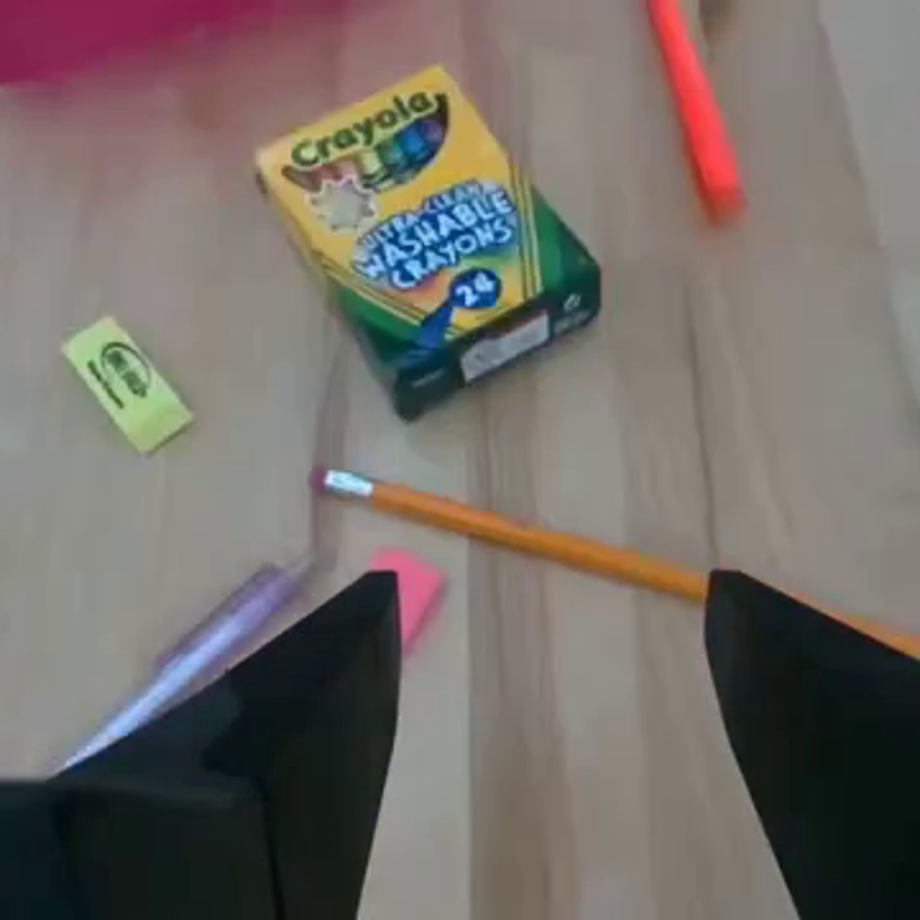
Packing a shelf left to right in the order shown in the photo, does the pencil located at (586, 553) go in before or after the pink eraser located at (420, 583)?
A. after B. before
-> A
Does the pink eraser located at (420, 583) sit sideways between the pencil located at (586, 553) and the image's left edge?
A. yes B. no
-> A
